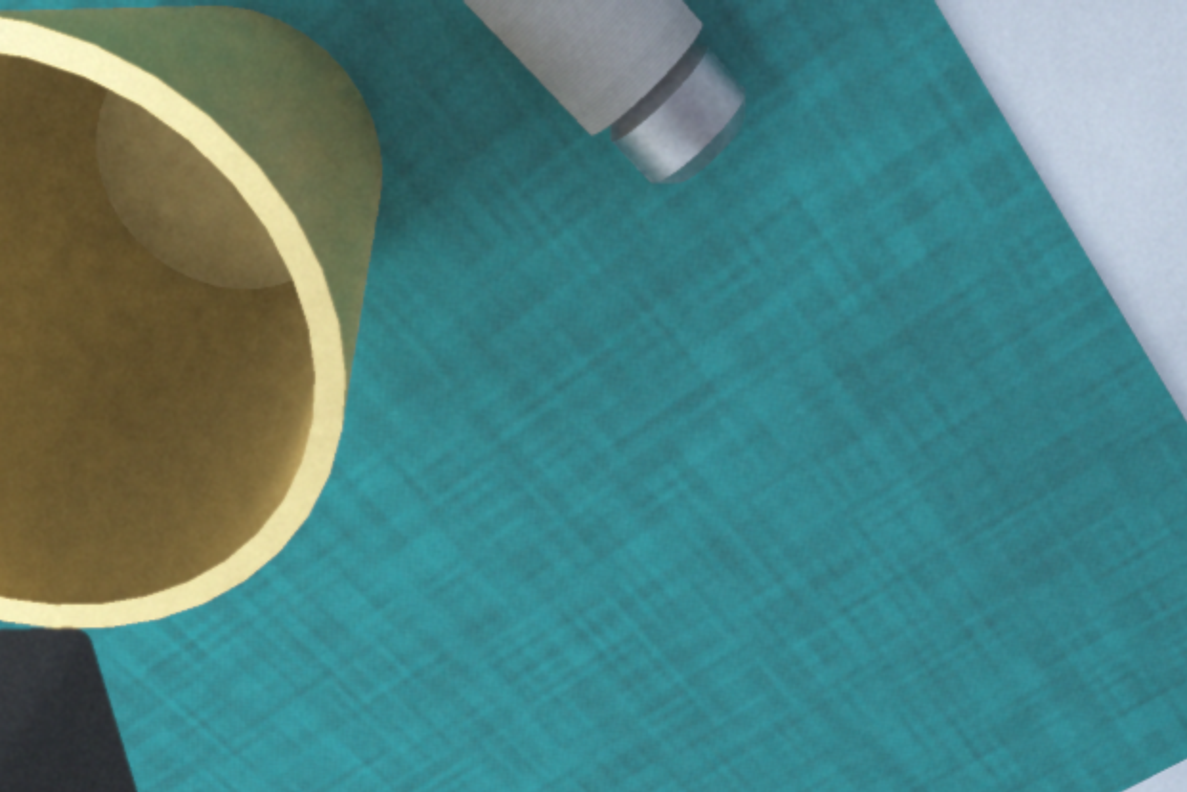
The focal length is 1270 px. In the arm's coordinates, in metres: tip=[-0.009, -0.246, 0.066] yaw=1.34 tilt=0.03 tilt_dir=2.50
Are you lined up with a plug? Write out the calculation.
Plug: at (627, 75)
Spot straight below the gripper: (645, 222)
Offset right in the picture ≈ -0.002 m
Offset up in the picture ≈ 0.027 m
Picture right, in the arm's axes = (cos(yaw), sin(yaw)) = (cos(1.34), sin(1.34)) = (0.229, 0.973)
Picture up, in the arm's axes = (-sin(yaw), cos(yaw)) = (-0.973, 0.229)
Move = offset right * picture right + offset up * picture up = -0.002 * (0.229, 0.973) + 0.027 * (-0.973, 0.229) = (-0.027, 0.004) m
Target = tip + move = (-0.009, -0.246) + (-0.027, 0.004) = (-0.036, -0.242) m
Length of the move = sqrt((-0.027)^2 + 0.004^2) = 0.027 m
Lined up (within 0.02 m)? 0.027 >= 0.02, so no
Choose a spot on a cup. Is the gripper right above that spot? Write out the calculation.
Cup: at (85, 301)
Spot straight below the gripper: (645, 222)
Offset right in the picture ≈ -0.081 m
Offset up in the picture ≈ -0.001 m
Picture right, in the arm's axes = (cos(yaw), sin(yaw)) = (cos(1.34), sin(1.34)) = (0.229, 0.973)
Picture up, in the arm's axes = (-sin(yaw), cos(yaw)) = (-0.973, 0.229)
Move = offset right * picture right + offset up * picture up = -0.081 * (0.229, 0.973) + (-0.001) * (-0.973, 0.229) = (-0.018, -0.079) m
Target = tip + move = (-0.009, -0.246) + (-0.018, -0.079) = (-0.027, -0.325) m
Length of the move = sqrt((-0.018)^2 + (-0.079)^2) = 0.081 m
Lined up (within 0.02 m)? 0.081 >= 0.02, so no
